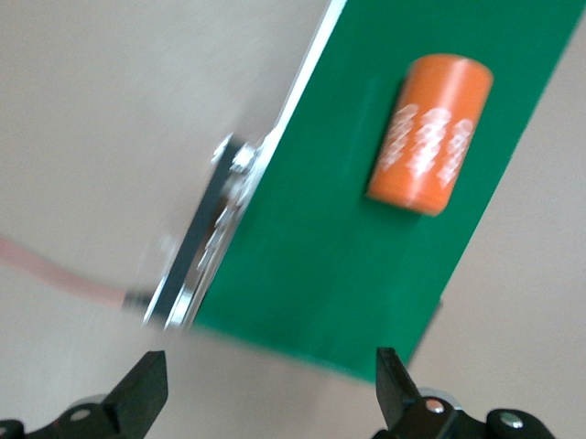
Could you check which is nearer to the camera, the spot at pixel (567, 257) or the spot at pixel (313, 22)? Tell me briefly.
The closer one is the spot at pixel (313, 22).

Work out whether the spot at pixel (479, 68) or the spot at pixel (257, 136) is the more distant one. Tell me briefly.
The spot at pixel (257, 136) is the farther one.

Looking at this photo, what's the depth of the spot at pixel (0, 315)? Tell me briefly.
It's about 0.256 m away.

i need the depth for the spot at pixel (59, 360)
Tell me briefly.
0.269 m from the camera.

